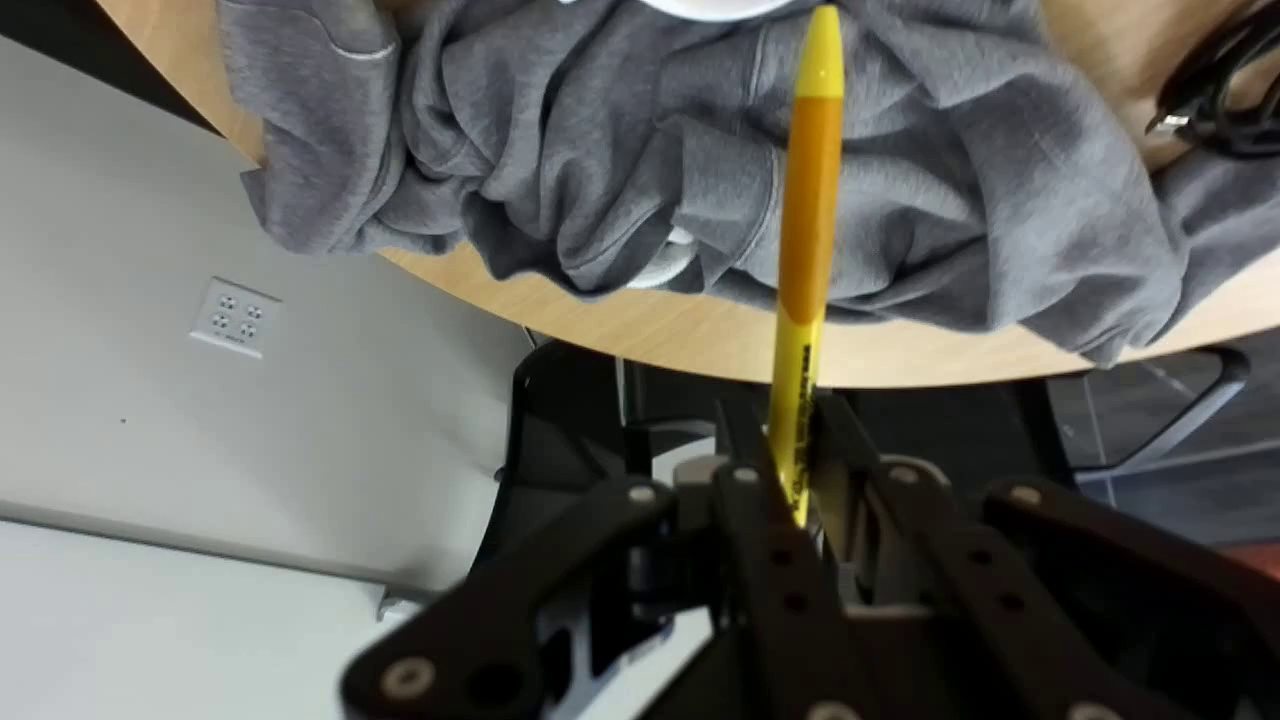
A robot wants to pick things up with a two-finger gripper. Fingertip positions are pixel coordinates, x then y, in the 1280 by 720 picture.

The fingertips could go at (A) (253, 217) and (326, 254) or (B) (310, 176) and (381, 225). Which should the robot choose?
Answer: B

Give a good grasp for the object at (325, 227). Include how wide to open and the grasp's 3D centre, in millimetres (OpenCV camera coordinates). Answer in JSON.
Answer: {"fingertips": [[314, 190], [371, 221]], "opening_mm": 38, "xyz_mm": [-190, -97, 460]}

